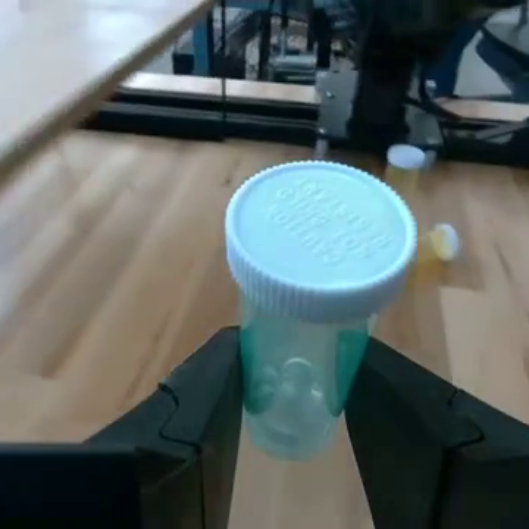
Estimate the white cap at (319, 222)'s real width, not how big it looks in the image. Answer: I'd estimate 2.7 cm.
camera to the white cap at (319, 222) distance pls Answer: Its depth is about 7.0 cm.
